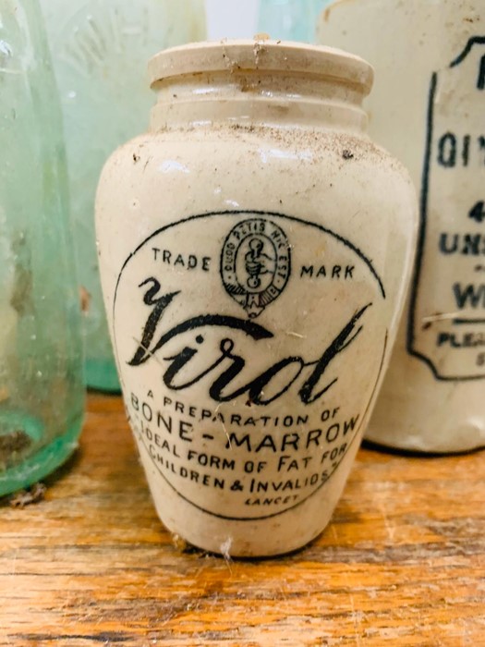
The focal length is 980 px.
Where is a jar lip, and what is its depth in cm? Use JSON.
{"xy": [262, 61], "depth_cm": 22.6}
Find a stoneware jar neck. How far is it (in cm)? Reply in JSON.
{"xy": [259, 87], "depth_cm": 22.9}
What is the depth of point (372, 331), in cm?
23.9
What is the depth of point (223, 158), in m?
0.222
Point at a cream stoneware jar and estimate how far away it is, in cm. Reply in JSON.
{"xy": [252, 288], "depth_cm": 22.4}
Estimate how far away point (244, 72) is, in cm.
22.8
